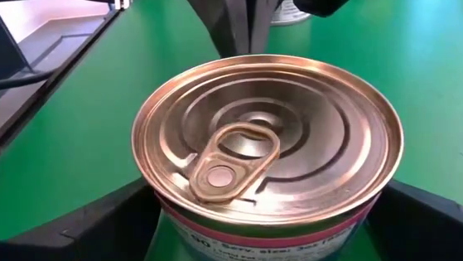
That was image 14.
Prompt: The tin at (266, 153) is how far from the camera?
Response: 3 in

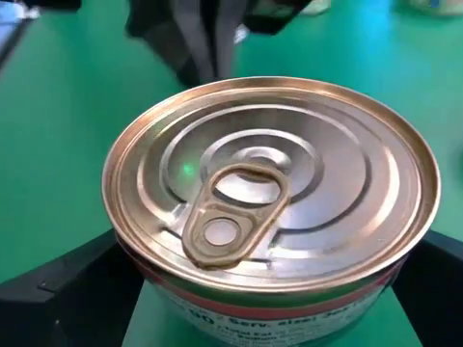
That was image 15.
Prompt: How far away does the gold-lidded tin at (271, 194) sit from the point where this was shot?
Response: 3 in

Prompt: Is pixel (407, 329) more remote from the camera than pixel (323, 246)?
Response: Yes

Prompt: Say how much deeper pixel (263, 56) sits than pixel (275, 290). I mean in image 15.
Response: 10 in

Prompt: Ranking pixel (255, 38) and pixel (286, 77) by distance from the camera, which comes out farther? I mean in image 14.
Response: Pixel (255, 38)

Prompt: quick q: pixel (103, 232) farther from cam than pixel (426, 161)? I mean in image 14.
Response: No

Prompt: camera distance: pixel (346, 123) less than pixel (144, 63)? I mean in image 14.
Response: Yes

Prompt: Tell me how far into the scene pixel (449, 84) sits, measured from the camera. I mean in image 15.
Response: 11 in

